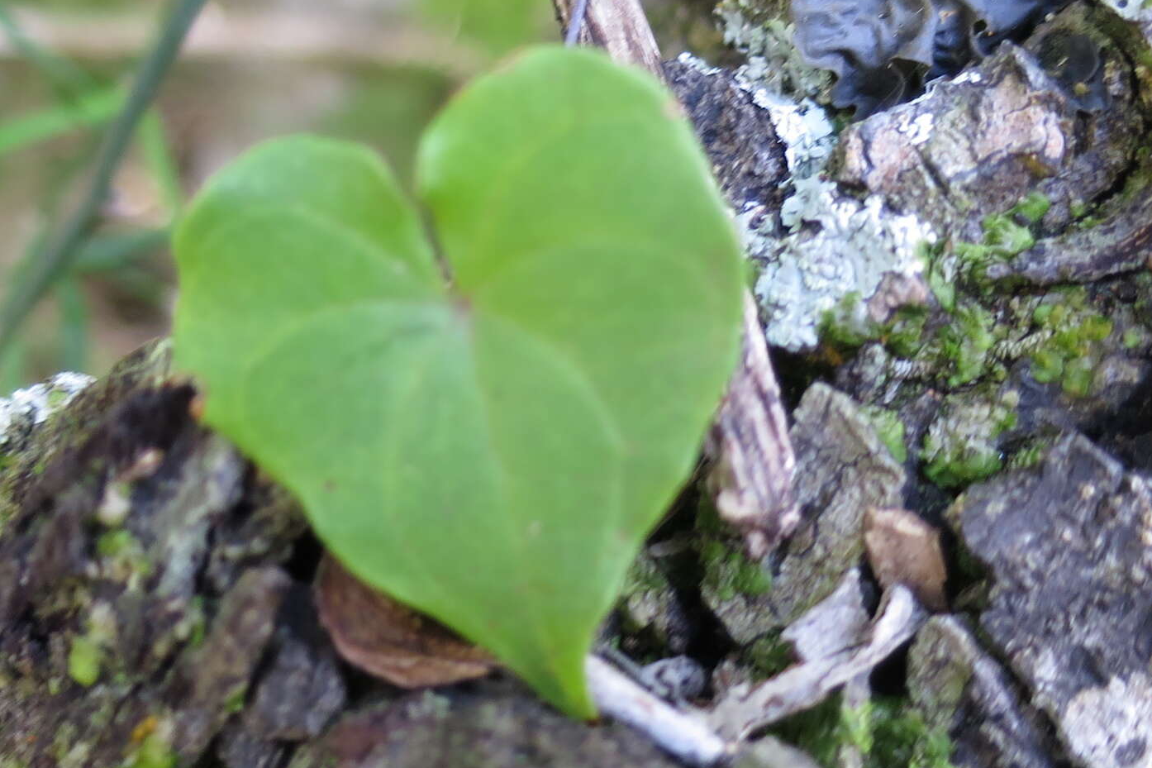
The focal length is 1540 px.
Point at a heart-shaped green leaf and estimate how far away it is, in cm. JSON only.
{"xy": [485, 358], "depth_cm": 9.1}
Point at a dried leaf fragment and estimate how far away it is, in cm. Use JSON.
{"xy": [392, 634], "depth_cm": 9.5}
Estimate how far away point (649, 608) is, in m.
0.105
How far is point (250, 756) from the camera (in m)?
0.098
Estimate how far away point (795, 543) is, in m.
0.106
